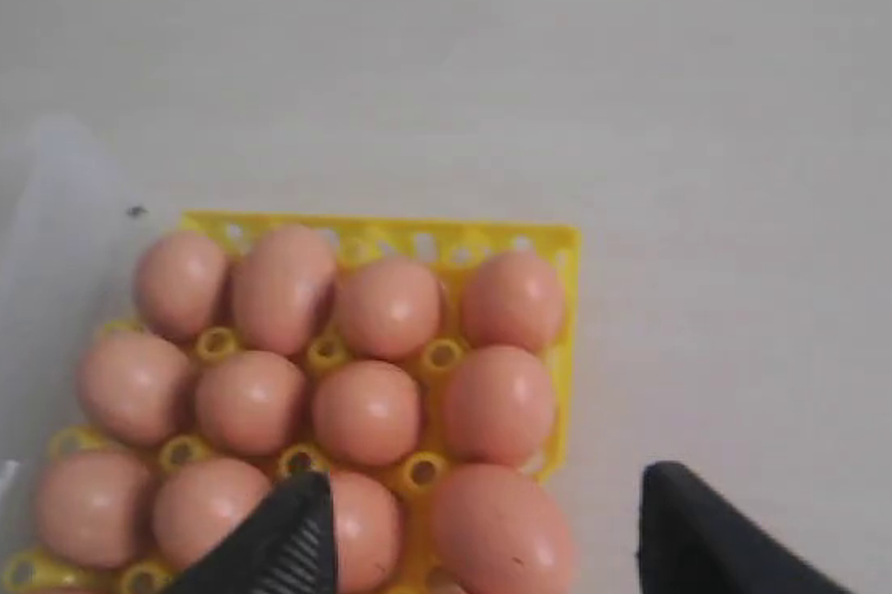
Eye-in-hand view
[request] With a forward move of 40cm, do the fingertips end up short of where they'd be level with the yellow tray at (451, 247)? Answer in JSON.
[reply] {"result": false}
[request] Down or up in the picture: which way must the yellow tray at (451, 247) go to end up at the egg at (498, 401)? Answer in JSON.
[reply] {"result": "down"}
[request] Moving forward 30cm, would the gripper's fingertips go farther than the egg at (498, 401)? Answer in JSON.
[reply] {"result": true}
